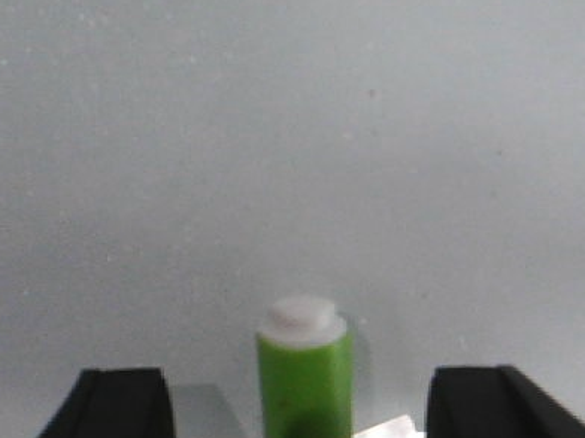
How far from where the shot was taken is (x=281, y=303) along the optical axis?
0.422ft

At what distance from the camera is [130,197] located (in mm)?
128

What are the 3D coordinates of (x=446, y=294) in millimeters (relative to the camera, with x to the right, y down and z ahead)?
(27, 13, 131)

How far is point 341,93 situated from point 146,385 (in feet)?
0.189

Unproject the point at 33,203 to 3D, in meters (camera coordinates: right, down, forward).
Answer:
(-0.045, -0.003, 0.128)

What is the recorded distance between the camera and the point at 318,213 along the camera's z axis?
5.06 inches

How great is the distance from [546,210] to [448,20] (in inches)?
1.46

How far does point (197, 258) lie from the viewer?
130mm

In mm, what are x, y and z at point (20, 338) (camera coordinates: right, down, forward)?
(-49, 22, 131)

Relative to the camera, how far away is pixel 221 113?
0.413 feet

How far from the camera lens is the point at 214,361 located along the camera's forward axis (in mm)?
132

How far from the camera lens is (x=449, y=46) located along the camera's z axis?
125 mm

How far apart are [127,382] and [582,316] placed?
8.0 centimetres

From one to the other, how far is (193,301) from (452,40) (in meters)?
0.063

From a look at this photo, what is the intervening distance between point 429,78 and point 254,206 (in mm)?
37

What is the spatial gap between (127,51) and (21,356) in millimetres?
58

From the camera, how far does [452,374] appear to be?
109 mm

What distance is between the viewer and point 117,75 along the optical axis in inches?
4.91
